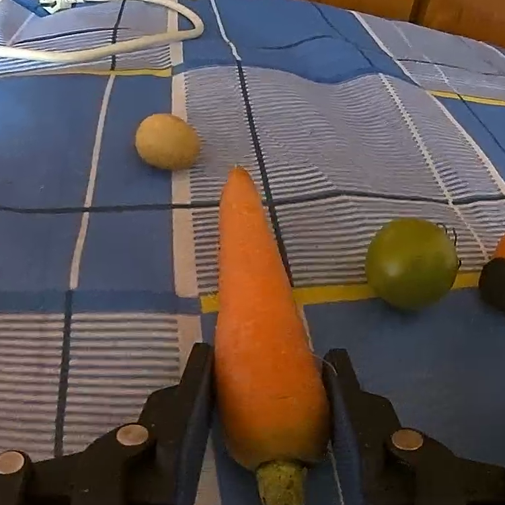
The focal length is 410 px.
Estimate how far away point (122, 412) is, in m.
0.11
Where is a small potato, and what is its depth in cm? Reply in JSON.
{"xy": [167, 140], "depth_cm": 16.6}
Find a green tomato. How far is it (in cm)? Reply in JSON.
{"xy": [413, 263], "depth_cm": 12.9}
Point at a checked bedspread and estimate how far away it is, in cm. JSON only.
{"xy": [1, 252], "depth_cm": 13.4}
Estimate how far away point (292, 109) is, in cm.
21.4
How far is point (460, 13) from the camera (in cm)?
38.5
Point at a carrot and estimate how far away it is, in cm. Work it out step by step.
Position in the image: (261, 319)
Opposite edges: (214, 352), (309, 335)
Size in pixels = sqrt((309 - 214)^2 + (352 - 335)^2) = 97 px
Actual size: about 2.6 cm
Depth = focal length * actual size / size in pixels = 410 * 2.6 / 97 = 11.0 cm
